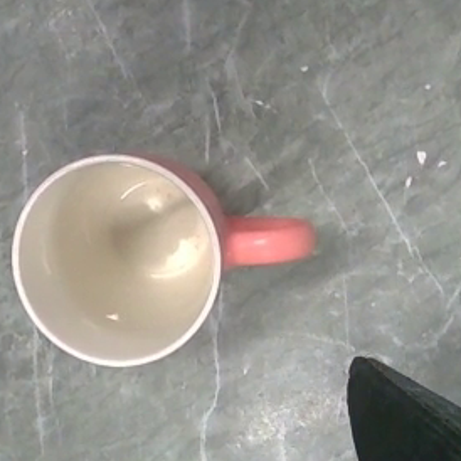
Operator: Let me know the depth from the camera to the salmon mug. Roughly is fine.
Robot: 0.35 metres
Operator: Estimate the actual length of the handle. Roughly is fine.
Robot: 0.04 metres
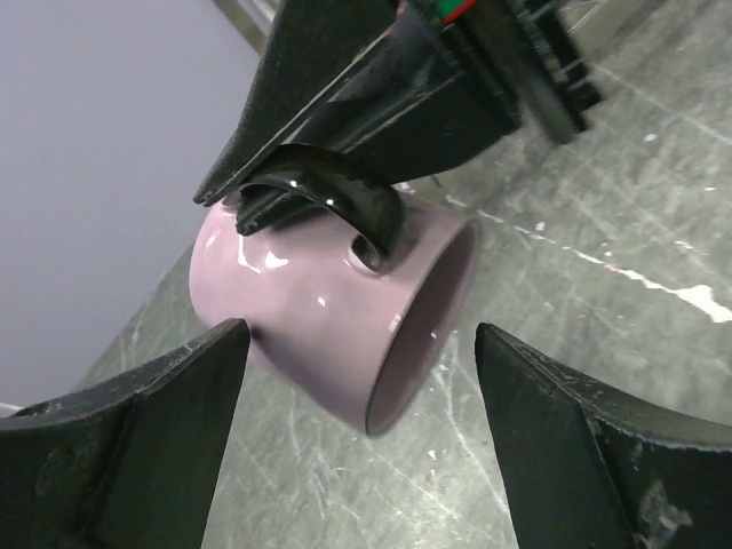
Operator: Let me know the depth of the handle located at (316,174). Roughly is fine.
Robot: 0.11 metres
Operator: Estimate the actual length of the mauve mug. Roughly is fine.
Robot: 0.10 metres
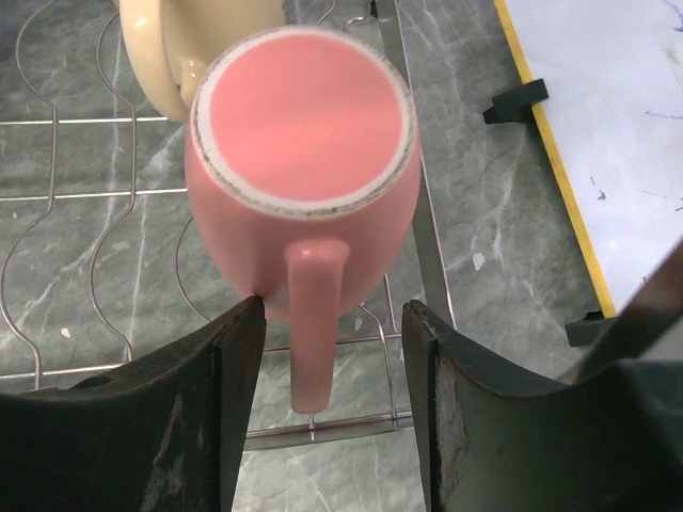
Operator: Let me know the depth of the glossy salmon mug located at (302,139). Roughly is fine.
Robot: 0.10 metres
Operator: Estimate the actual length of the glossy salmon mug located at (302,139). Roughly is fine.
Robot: 0.13 metres
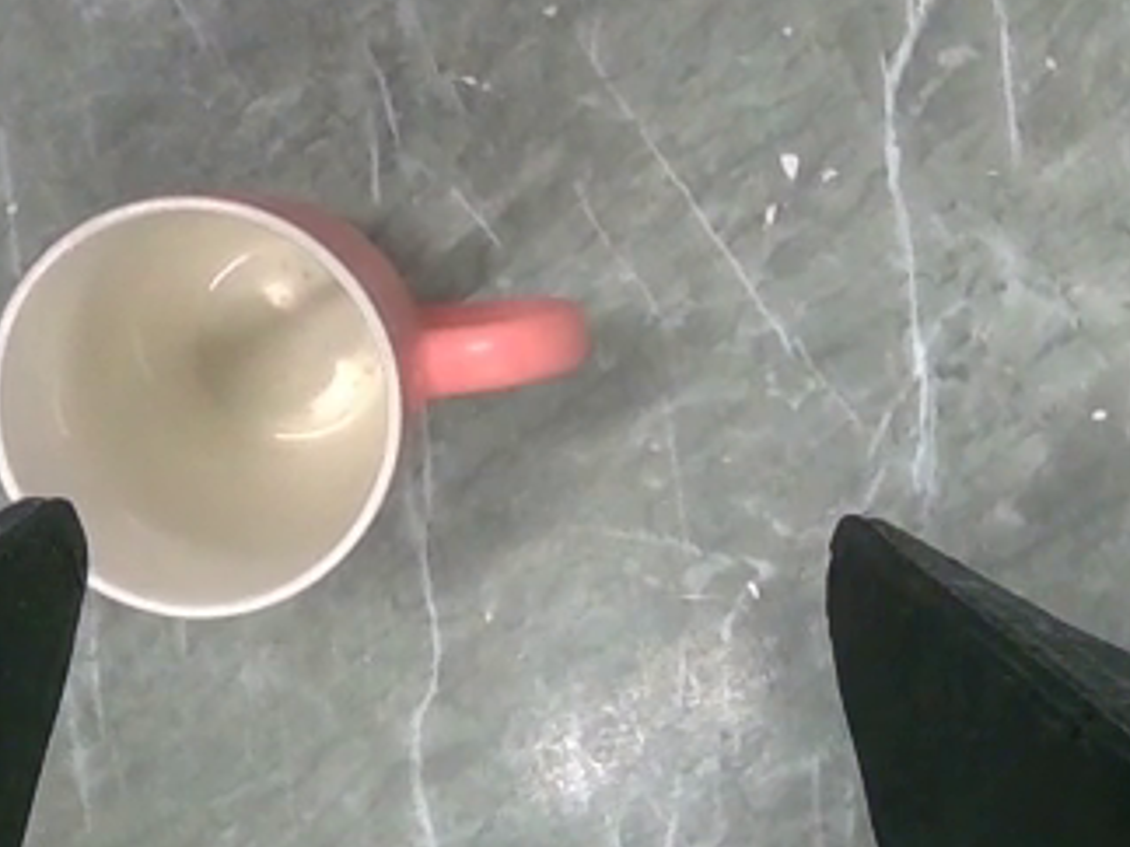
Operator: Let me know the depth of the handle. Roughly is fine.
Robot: 0.27 metres
